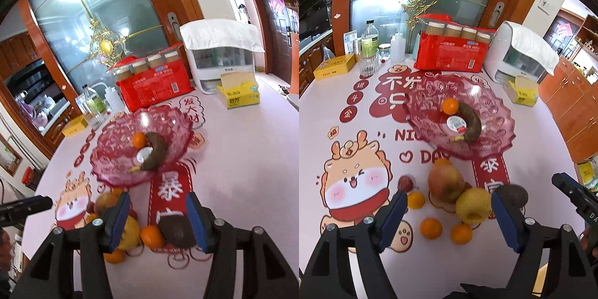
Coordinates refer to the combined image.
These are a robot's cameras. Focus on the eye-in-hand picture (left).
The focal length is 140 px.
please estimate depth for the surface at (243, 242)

56 mm.

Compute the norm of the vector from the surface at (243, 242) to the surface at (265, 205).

213 mm.

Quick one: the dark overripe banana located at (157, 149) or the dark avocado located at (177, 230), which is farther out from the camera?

The dark overripe banana.

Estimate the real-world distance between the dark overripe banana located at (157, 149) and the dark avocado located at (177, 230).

199 mm.

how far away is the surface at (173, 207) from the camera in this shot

263 mm.

